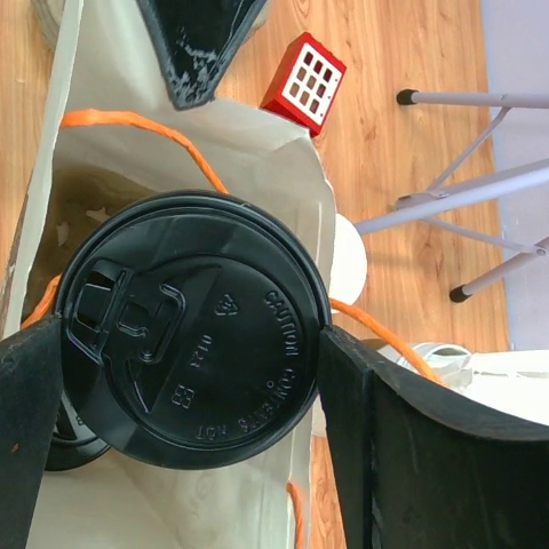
> Camera distance of the black cup lid, in centimetres?
14.2 centimetres
> Tell me the width of the black cup lid in the real world. (Unit: centimetres)
7.7 centimetres
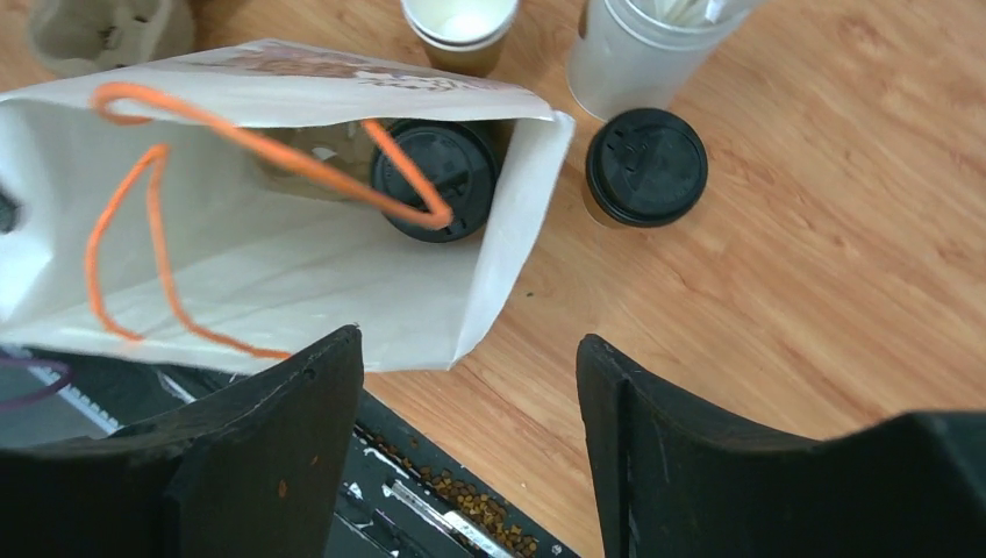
> Camera distance of the black lid near x=645, y=159, in centimetres?
35.8 centimetres
> Tell me the width of the black lid near x=645, y=159 in the real world. (Unit: centimetres)
8.7 centimetres
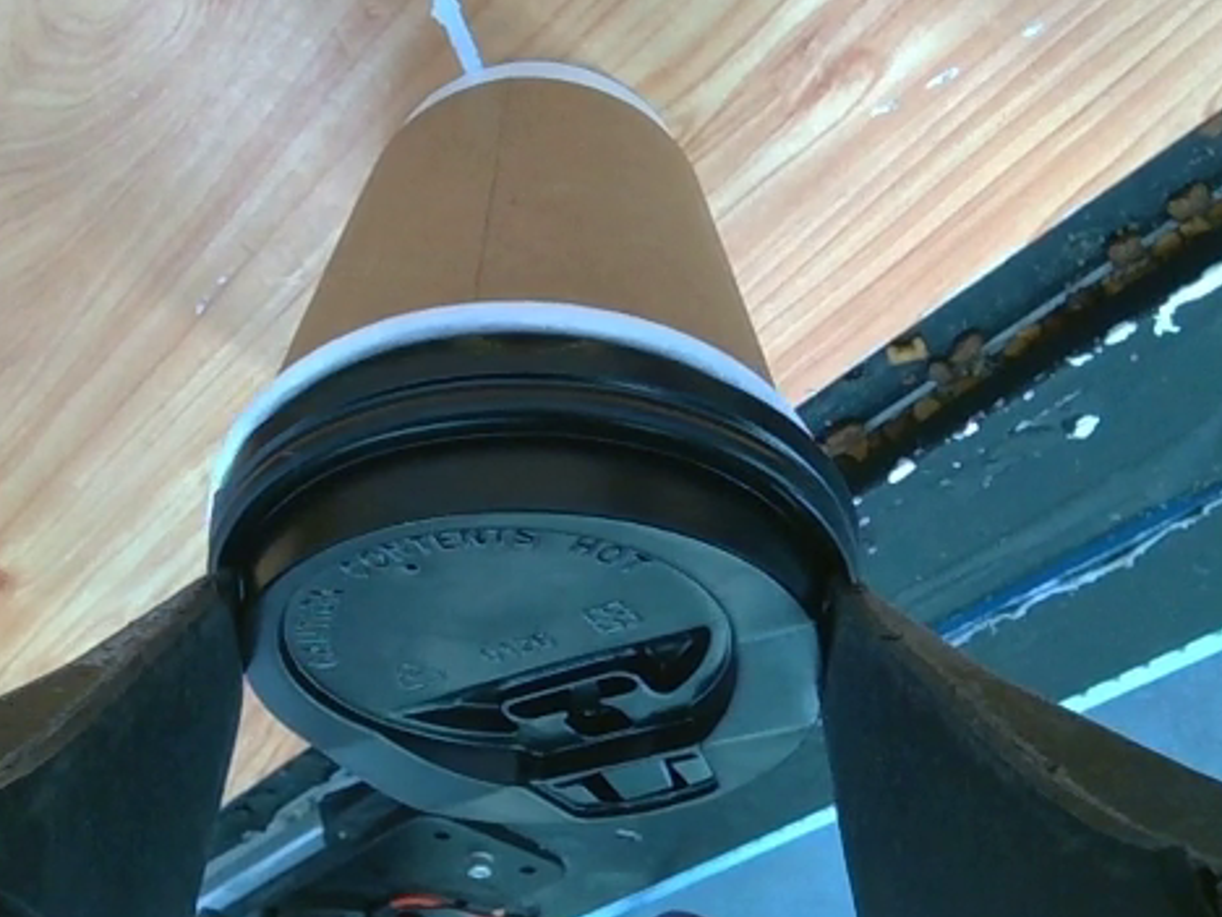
> Camera distance of the black lid, in centimetres?
12.5 centimetres
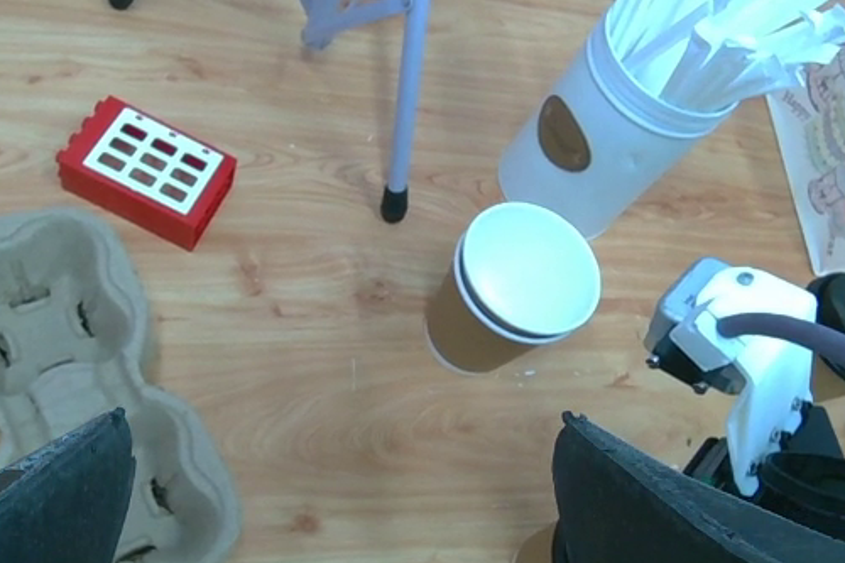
> Camera distance of the red block, in centimetres?
47.2 centimetres
